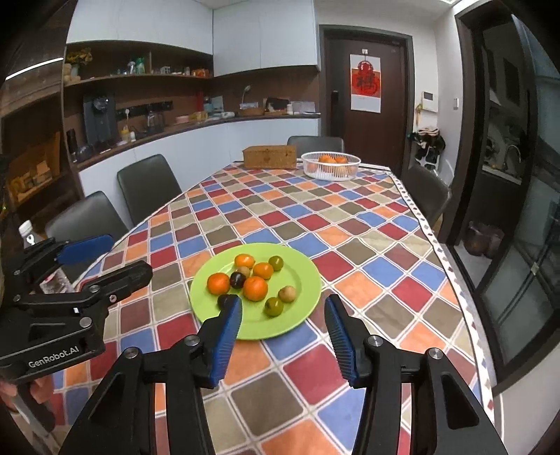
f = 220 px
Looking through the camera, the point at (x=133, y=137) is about 118 centimeters away.
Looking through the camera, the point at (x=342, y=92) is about 186 centimeters away.
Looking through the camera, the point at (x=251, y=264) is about 39 centimeters away.
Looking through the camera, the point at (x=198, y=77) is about 151 centimeters away.
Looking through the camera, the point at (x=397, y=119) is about 185 centimeters away.
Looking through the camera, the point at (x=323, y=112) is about 190 centimeters away.
